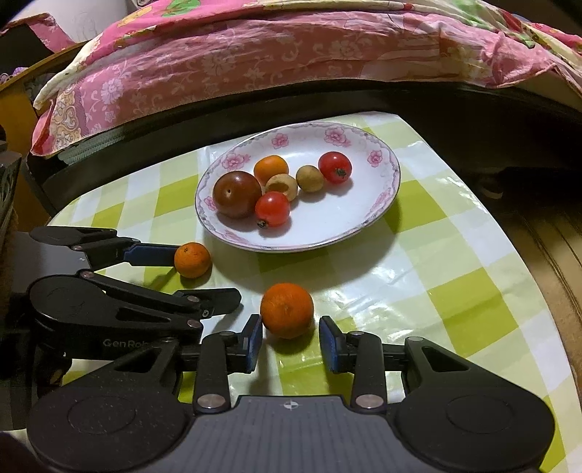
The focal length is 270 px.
**Reply with right or left: which side of the dark brownish-red round tomato at pixel (237,191) is the red tomato at pixel (334,165) on in the image?**
Right.

**Does the small orange fruit at pixel (286,306) have a width smaller than 1.6 inches?**
Yes.

**From the camera's view, to reach the dark brownish-red round tomato at pixel (237,191), which way must the plate at pixel (328,215) travel horizontally?**
Left.

**Moving the plate at pixel (328,215) toward the small orange fruit at pixel (286,306): up or down, as seen in the picture?**
Down.

**For reaching the red tomato at pixel (334,165), does the small orange fruit at pixel (286,306) go up or down in the picture?**
Up.

**With respect to the camera, is the red tomato at pixel (334,165) moved farther or closer when it's brought to the small orange fruit at pixel (286,306)?**
Closer.

**With respect to the picture, does the dark brownish-red round tomato at pixel (237,191) head down or up to reach the small orange fruit at pixel (286,306)?**
Down.

